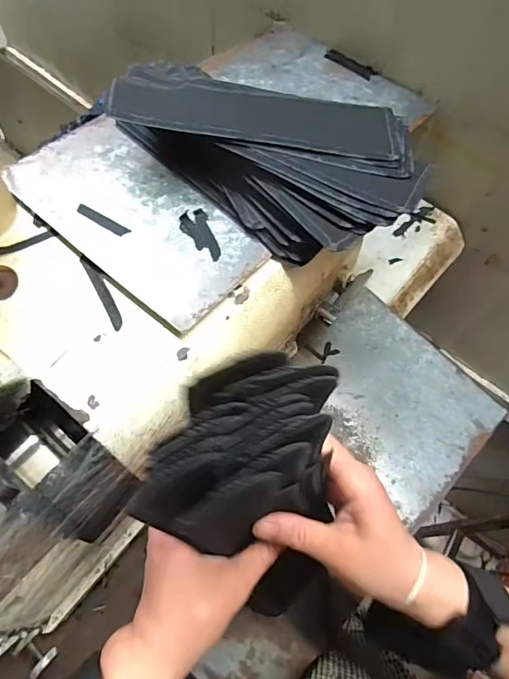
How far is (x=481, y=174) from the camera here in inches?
21.20

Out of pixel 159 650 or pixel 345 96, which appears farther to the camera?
pixel 345 96

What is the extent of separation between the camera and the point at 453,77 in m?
0.479

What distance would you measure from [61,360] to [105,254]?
0.102 meters

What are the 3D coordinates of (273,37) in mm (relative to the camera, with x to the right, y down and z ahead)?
(25, -390, 554)

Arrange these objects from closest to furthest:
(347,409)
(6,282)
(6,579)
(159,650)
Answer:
(6,282) < (159,650) < (6,579) < (347,409)

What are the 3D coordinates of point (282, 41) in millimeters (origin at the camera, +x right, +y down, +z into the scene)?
(36, -380, 547)

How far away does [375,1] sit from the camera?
492mm

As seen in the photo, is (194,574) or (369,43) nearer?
(194,574)

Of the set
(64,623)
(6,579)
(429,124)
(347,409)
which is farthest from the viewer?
(429,124)

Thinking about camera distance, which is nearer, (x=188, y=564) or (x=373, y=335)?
(x=188, y=564)

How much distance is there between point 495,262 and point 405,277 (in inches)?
5.95

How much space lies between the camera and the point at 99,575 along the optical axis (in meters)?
0.380

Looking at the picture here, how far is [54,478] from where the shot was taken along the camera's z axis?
0.976 ft

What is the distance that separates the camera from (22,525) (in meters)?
0.286

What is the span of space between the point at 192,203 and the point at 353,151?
152 millimetres

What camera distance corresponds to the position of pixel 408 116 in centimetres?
49.7

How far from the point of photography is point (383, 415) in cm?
47.3

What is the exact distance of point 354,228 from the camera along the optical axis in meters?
0.351

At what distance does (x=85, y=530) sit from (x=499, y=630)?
279 mm

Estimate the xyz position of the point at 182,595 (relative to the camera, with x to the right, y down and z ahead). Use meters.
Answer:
(-0.043, 0.153, 0.260)

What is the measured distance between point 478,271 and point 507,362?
182 mm

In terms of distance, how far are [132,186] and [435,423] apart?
0.397 metres
